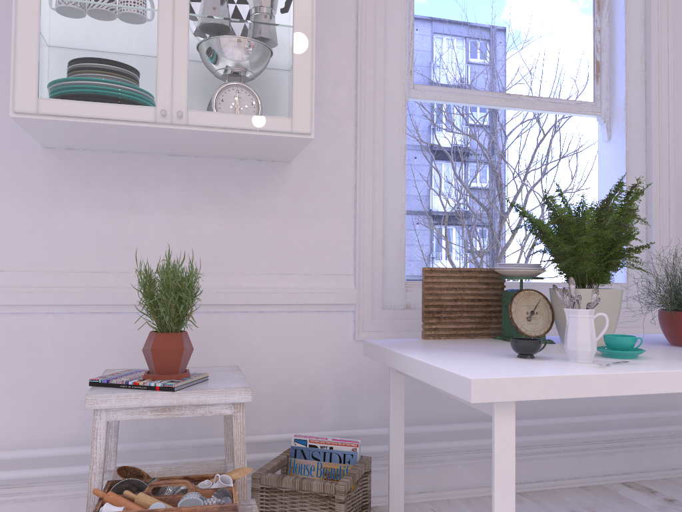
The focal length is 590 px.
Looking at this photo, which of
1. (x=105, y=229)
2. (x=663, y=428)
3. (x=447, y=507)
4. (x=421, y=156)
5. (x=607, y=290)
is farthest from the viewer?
(x=421, y=156)

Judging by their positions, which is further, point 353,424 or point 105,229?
point 353,424

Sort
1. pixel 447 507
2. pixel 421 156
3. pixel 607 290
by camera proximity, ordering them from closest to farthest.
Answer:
pixel 607 290 → pixel 447 507 → pixel 421 156

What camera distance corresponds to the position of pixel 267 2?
1.74 m

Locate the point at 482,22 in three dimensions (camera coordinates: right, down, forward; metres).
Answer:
(0.61, -1.00, 2.53)

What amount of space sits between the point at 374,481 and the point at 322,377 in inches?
17.0

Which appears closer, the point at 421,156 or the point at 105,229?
the point at 105,229

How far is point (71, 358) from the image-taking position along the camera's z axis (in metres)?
1.94

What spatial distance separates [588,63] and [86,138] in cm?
214

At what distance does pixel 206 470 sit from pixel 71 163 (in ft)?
3.56

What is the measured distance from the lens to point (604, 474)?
240 cm

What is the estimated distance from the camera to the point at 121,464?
75.2 inches

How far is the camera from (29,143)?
1.92 meters

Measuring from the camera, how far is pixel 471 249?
431cm

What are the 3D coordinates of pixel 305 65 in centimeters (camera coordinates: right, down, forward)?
(-11, -57, 176)

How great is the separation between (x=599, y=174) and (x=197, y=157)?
1826mm

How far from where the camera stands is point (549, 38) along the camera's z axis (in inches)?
103

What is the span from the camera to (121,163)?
1994 millimetres

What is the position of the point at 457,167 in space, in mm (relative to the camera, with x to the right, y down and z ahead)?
(1187, -896, 5998)

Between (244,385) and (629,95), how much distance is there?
2.11 meters

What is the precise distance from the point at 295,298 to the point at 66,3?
44.8 inches

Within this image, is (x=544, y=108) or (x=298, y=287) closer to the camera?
(x=298, y=287)

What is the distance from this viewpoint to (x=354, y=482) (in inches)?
65.1
